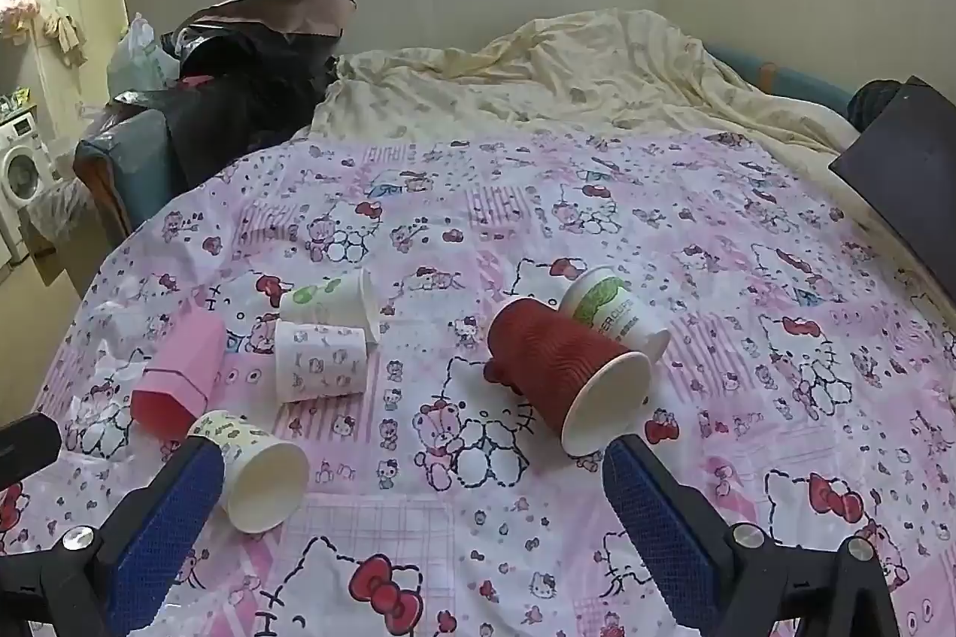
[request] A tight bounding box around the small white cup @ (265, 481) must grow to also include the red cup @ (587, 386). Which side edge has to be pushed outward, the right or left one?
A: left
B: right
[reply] B
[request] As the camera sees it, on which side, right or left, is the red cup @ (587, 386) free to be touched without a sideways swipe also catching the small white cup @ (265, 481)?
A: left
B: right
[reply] B
